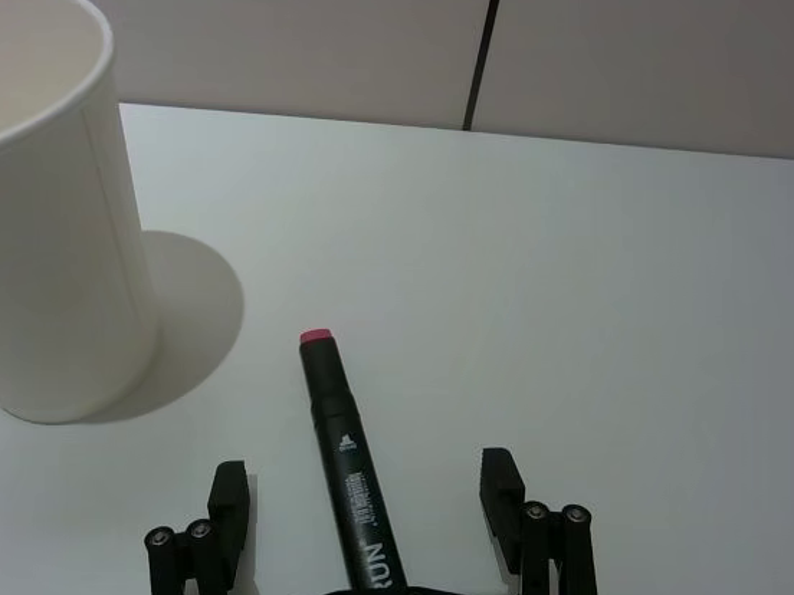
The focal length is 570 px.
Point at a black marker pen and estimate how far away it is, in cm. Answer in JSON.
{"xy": [367, 542], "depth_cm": 16.3}
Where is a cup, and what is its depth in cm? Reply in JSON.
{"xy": [26, 289], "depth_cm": 14.2}
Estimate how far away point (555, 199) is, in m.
0.288
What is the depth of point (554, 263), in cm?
26.3
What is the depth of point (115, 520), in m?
0.186
